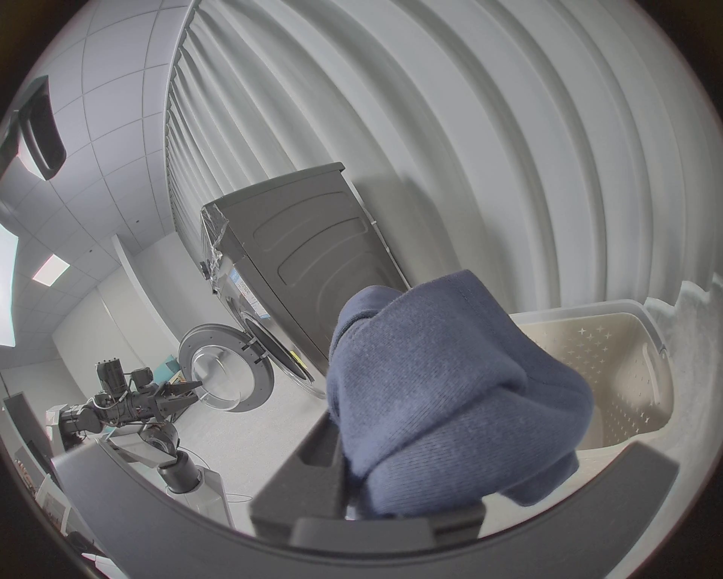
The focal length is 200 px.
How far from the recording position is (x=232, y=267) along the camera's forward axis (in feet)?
1.026

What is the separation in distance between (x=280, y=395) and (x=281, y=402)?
74 millimetres

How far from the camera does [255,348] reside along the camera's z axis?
72.0 centimetres

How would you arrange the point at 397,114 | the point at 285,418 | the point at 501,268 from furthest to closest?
the point at 285,418 > the point at 501,268 > the point at 397,114

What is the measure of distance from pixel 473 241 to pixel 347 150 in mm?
525

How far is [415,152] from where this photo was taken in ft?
1.587

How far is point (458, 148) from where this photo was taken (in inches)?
18.68

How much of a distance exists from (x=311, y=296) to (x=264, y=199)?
0.729 ft

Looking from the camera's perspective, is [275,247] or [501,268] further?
[501,268]

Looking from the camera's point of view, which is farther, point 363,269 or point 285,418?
point 285,418

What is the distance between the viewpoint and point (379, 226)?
676mm

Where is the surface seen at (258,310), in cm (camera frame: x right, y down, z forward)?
(-20.8, 4.2, 36.4)

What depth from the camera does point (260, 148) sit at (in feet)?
2.530

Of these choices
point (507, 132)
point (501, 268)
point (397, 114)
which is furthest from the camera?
point (501, 268)

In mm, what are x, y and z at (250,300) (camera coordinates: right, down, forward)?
(-222, 24, 358)

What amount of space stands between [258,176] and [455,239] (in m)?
1.044

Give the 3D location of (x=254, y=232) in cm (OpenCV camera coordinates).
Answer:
(-20.1, -10.6, 33.2)

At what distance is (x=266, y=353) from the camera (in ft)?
2.447

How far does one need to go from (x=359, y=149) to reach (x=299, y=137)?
0.298 meters

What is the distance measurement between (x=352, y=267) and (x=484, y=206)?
0.470 meters

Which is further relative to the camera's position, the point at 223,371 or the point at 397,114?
the point at 223,371

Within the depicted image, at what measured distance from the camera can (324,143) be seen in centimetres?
63.9

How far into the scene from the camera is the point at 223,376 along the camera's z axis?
69.1 centimetres
